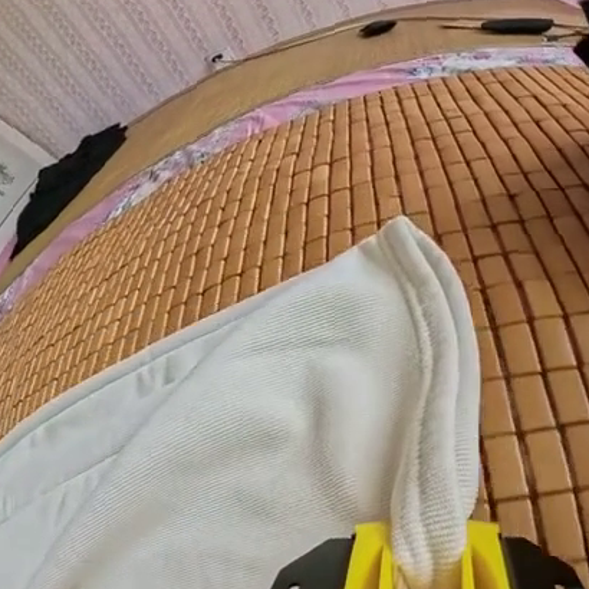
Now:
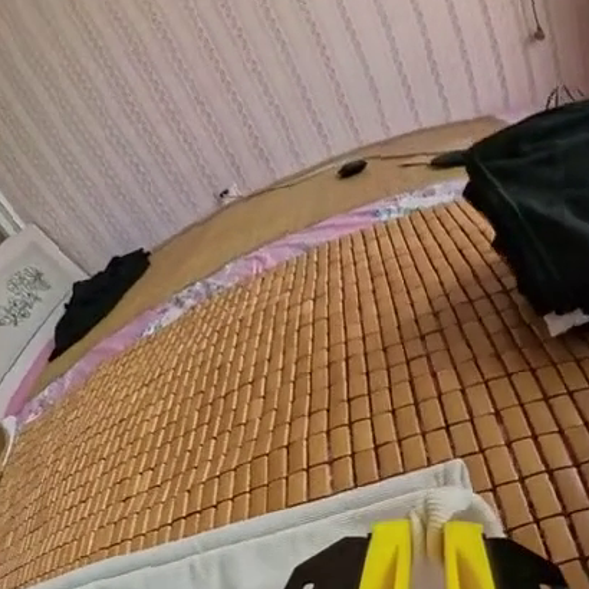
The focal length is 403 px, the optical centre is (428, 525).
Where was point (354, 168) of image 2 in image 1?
[379, 28]
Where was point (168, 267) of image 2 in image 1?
[146, 140]
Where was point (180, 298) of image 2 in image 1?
[155, 170]
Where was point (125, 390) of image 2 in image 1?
[83, 287]
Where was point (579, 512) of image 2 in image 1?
out of view
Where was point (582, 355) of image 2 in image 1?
out of view
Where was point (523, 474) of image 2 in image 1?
out of view
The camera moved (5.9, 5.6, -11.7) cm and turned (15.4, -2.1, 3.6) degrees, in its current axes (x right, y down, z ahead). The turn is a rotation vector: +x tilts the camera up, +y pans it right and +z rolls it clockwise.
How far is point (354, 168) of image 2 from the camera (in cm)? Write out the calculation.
Match in image 1: (379, 28)
Lens distortion: too large to triangulate
Depth ≈ 91.0 cm
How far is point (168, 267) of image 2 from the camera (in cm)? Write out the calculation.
Match in image 1: (146, 140)
Lens distortion: too large to triangulate
Depth ≈ 99.4 cm
